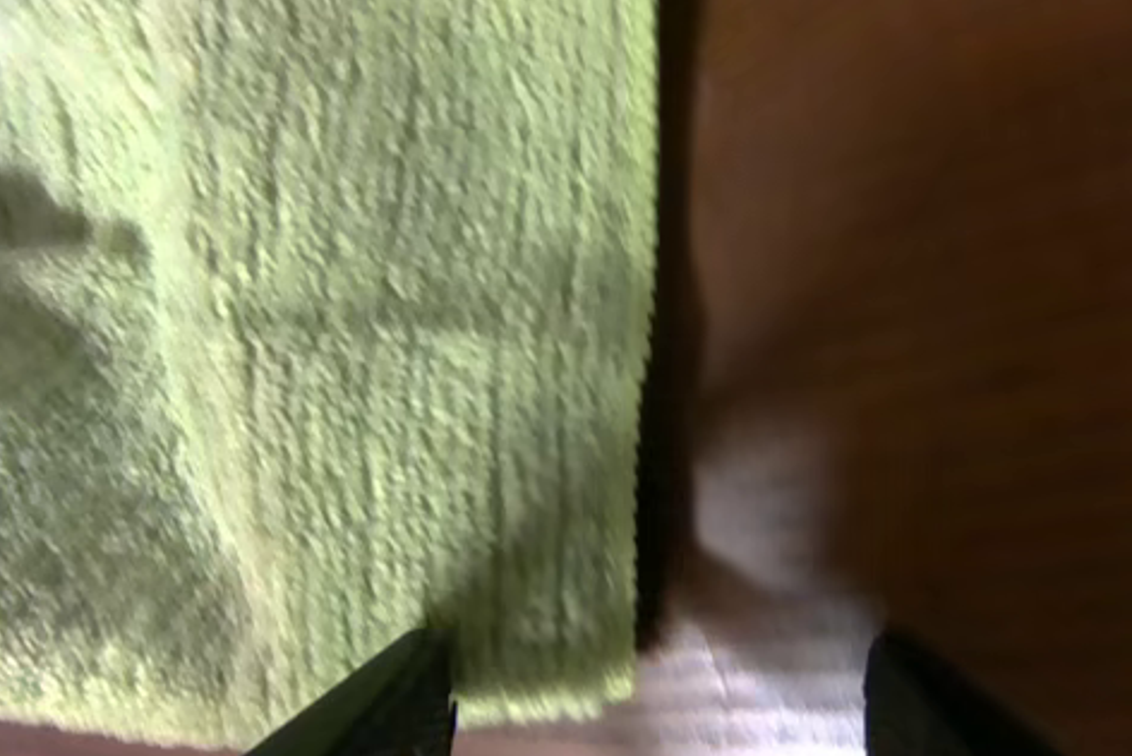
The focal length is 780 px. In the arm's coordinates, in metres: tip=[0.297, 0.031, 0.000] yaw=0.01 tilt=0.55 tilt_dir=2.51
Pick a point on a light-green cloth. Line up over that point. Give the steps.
Light-green cloth: at (272, 190)
Going straight down, the gripper lands at: (694, 649)
Gap right in the image ≈ -0.055 m
Gap up in the image ≈ 0.063 m
Image right, in the arm's axes = (cos(yaw), sin(yaw)) = (cos(0.01), sin(0.01)) = (1.000, 0.010)
Image up, in the arm's axes = (-sin(yaw), cos(yaw)) = (-0.010, 1.000)
Move = gap right · image right + gap up · image up = -0.055 · (1.000, 0.010) + 0.063 · (-0.010, 1.000) = (-0.056, 0.062) m
Target = tip + move = (0.297, 0.031) + (-0.056, 0.062) = (0.241, 0.093) m
Length of the move = √((-0.056)² + 0.062²) = 0.084 m
Lined up to begin with (within 0.02 m)? 0.084 ≥ 0.02, so no
